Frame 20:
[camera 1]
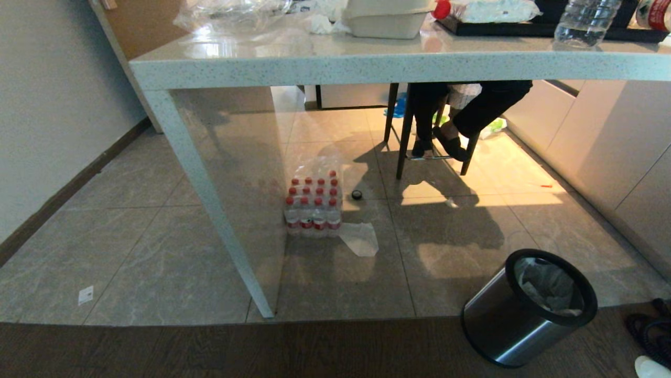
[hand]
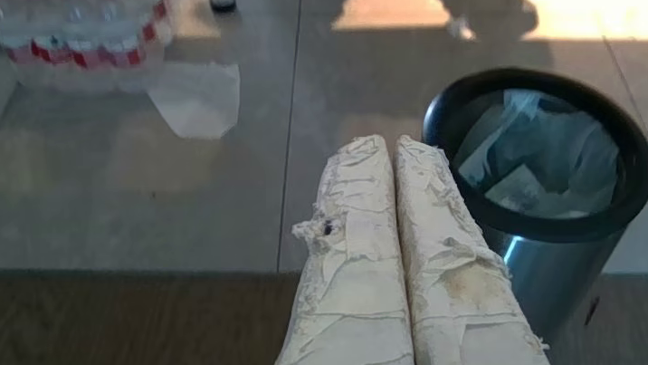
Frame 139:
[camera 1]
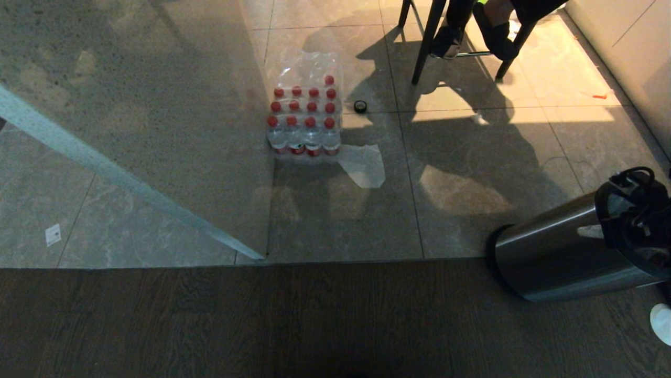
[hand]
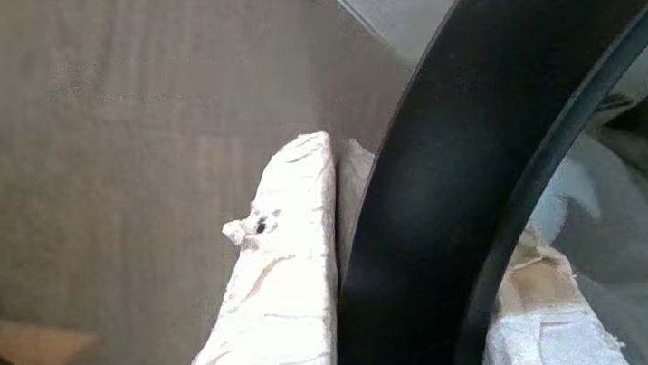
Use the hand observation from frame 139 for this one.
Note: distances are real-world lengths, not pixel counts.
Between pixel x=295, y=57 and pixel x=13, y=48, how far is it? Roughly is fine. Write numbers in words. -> Two hundred twenty-nine millimetres.
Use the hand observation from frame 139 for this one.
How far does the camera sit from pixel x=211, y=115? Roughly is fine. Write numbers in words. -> Four hundred eighty-nine millimetres.
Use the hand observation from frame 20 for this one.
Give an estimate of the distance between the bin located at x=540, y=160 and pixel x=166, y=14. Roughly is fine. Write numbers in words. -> Seven hundred ninety-eight millimetres.
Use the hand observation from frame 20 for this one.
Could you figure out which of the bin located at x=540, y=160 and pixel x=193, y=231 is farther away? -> Pixel x=193, y=231.
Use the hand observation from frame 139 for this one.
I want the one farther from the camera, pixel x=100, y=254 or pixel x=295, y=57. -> Pixel x=100, y=254.
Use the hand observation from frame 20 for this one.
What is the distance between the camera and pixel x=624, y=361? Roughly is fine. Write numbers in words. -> Seven hundred fifty millimetres.
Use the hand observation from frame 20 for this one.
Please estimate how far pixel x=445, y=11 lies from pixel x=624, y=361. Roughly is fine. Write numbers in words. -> Seven hundred seventy-two millimetres.
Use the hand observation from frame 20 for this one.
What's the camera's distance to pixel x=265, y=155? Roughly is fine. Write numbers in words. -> Nine hundred eighty-two millimetres.
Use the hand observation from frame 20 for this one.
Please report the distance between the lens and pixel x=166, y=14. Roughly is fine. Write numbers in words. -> One thousand one hundred forty-one millimetres.
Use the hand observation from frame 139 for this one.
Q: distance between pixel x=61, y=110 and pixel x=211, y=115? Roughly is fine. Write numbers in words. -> One hundred twenty-seven millimetres.
